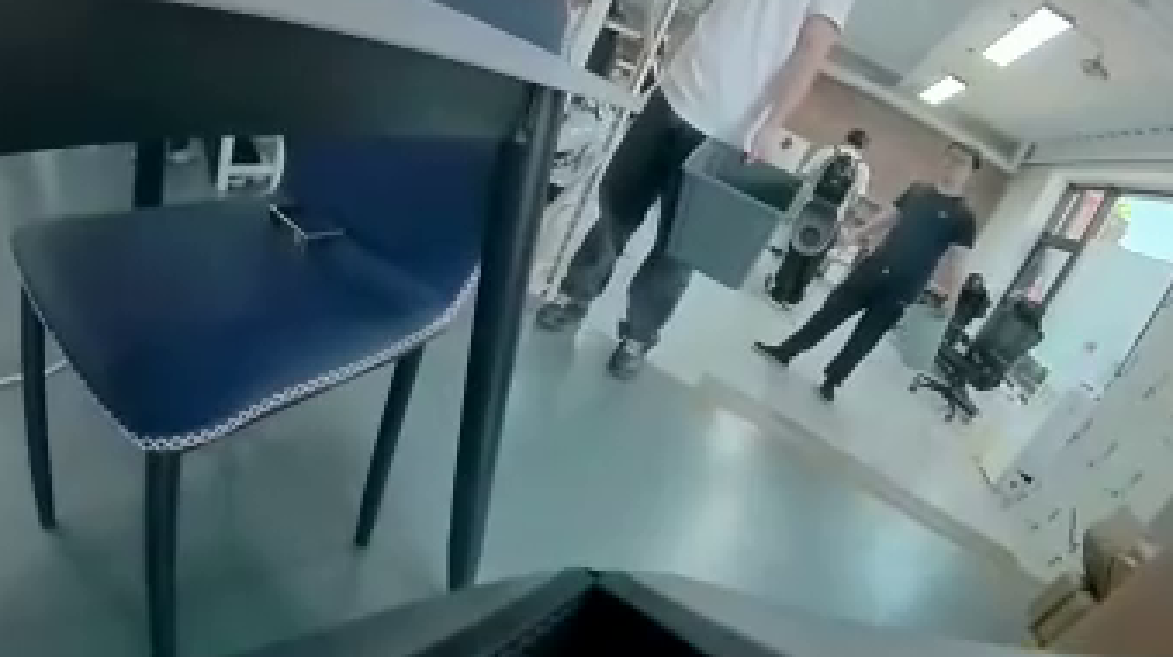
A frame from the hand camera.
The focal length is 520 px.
Before I do anything, I need to know how wide the bin at <735, 198> is.
[a] 16.1 in
[b] 9.1 in
[b] 9.1 in
